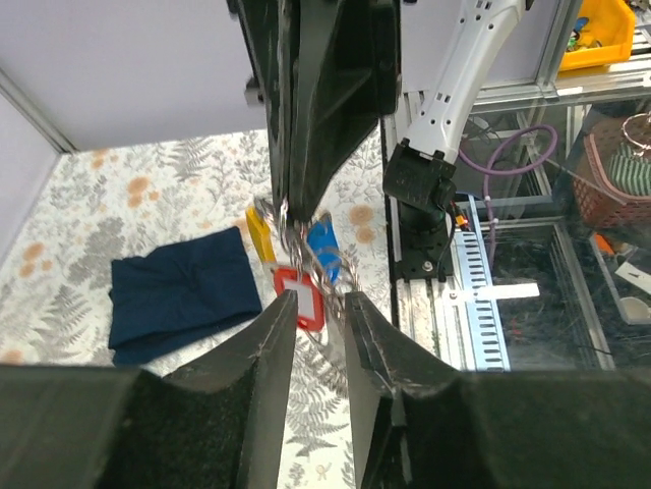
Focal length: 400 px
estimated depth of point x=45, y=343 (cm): 61.1
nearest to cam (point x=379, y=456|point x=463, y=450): point x=463, y=450
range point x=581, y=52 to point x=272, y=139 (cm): 79.3
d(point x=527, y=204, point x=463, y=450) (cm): 63.8
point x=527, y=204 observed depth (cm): 59.7
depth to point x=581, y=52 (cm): 69.8
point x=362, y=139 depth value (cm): 18.3
